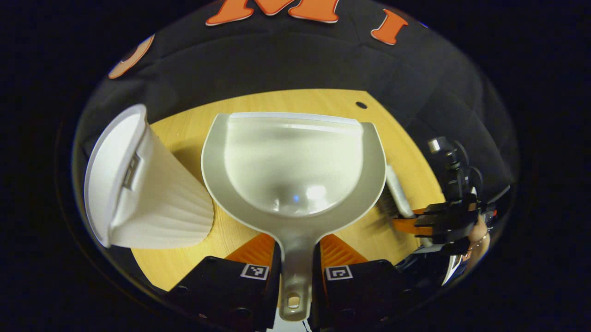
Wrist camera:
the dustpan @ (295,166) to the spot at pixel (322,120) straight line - 2.8 inches
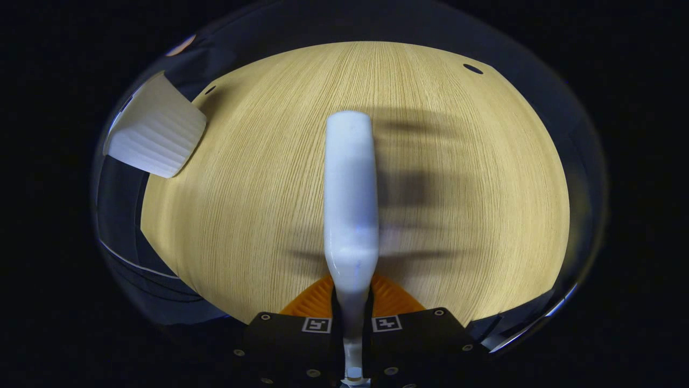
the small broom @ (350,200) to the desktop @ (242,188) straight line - 6.1 inches
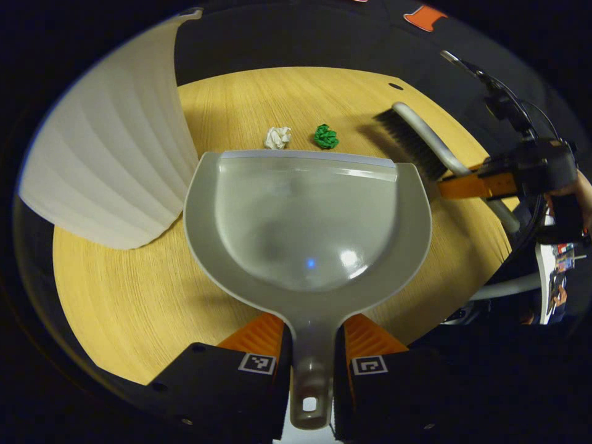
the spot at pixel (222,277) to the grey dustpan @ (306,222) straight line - 3.3 inches
